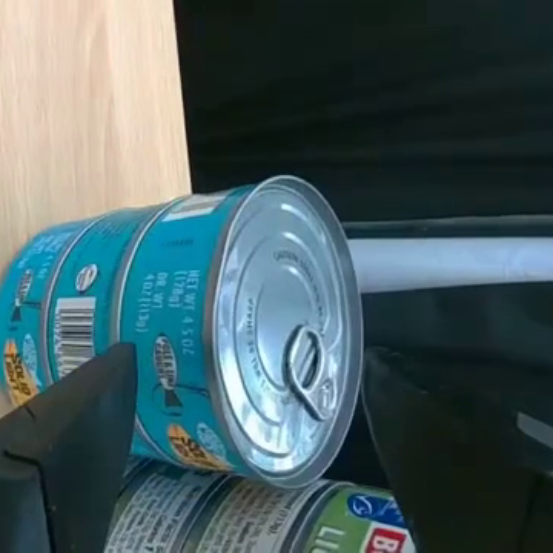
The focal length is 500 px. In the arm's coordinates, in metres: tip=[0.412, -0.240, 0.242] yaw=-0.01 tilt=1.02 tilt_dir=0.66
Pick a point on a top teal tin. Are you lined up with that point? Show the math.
Top teal tin: at (237, 332)
Where the gripper would land if lowered straight down: (230, 363)
Offset right in the picture ≈ 0.003 m
Offset up in the picture ≈ 0.008 m
Picture right, in the arm's axes = (cos(yaw), sin(yaw)) = (cos(-0.01), sin(-0.01)) = (1.000, -0.010)
Picture up, in the arm's axes = (-sin(yaw), cos(yaw)) = (0.010, 1.000)
Move = offset right · picture right + offset up · picture up = 0.003 · (1.000, -0.010) + 0.008 · (0.010, 1.000) = (0.003, 0.008) m
Target = tip + move = (0.412, -0.240) + (0.003, 0.008) = (0.415, -0.232) m
Length of the move = √(0.003² + 0.008²) = 0.009 m
Lined up (within 0.02 m)? 0.009 < 0.02, so yes
